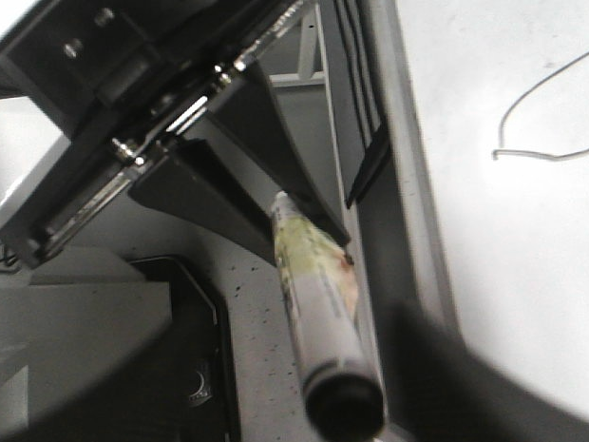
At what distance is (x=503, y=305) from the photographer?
0.23m

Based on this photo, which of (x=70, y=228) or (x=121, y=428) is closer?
(x=121, y=428)

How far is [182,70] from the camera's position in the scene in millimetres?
143

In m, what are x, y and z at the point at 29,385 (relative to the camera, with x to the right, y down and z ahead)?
(-0.289, 0.180, 0.520)

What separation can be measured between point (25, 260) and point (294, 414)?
1.01 meters

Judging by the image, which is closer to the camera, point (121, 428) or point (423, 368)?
point (121, 428)

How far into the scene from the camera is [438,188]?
10.56 inches

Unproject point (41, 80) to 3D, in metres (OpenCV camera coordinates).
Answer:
(-0.074, -0.041, 0.138)

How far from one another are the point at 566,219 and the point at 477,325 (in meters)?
0.07

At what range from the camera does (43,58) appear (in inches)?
5.28

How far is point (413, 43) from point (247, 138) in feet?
0.63

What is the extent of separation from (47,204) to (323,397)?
12.2 centimetres

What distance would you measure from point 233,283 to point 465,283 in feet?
3.10

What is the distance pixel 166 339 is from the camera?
0.320 feet

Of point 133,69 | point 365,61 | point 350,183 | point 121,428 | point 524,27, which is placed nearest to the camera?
point 121,428

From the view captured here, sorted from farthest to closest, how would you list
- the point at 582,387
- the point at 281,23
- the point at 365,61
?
1. the point at 365,61
2. the point at 582,387
3. the point at 281,23

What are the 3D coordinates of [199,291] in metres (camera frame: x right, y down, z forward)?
(-0.209, 0.155, 1.037)

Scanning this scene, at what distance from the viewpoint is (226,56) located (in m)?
0.15

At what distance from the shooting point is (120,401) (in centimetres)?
7.4

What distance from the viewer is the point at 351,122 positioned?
0.59 m

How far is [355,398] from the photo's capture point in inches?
2.94

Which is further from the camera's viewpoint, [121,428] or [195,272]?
[195,272]

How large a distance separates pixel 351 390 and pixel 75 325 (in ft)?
2.07
